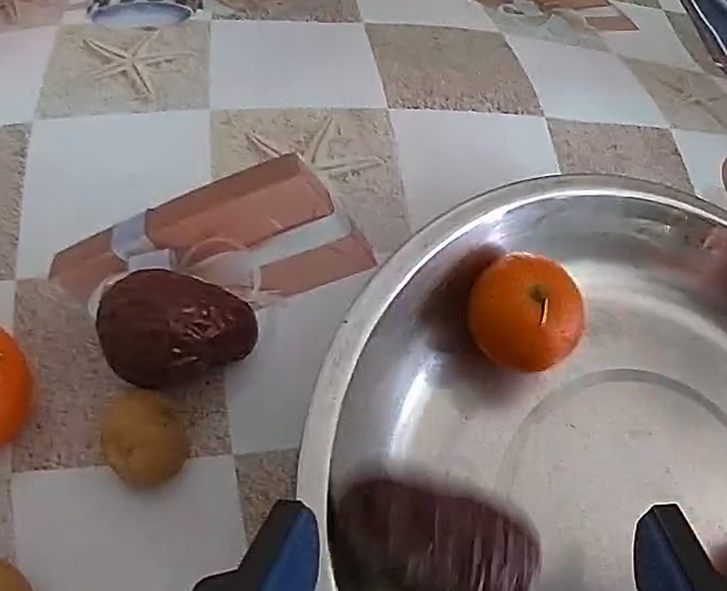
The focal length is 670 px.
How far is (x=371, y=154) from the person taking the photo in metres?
0.230

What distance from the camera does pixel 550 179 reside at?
0.206m

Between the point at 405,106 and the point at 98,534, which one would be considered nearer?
the point at 98,534

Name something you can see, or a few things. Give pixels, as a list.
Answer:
- wrinkled dark date (438, 541)

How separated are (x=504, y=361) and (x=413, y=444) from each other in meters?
0.036

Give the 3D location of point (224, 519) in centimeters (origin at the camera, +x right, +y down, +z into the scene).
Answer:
(-3.8, 5.8, 16.8)

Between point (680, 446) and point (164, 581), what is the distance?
0.167 meters

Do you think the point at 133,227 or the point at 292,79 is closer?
the point at 133,227

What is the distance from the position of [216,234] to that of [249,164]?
1.10 inches

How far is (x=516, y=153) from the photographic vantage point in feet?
0.796

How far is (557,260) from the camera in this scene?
214 mm

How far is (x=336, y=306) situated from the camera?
205 millimetres

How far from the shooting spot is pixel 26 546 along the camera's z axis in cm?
15.3

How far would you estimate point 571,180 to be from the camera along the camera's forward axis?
0.207 metres

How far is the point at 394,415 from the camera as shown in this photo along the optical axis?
18.1 centimetres

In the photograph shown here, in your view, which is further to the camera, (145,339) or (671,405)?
(671,405)

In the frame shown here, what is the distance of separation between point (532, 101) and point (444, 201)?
68 millimetres

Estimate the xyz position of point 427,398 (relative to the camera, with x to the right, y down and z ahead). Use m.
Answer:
(0.018, 0.030, 0.191)
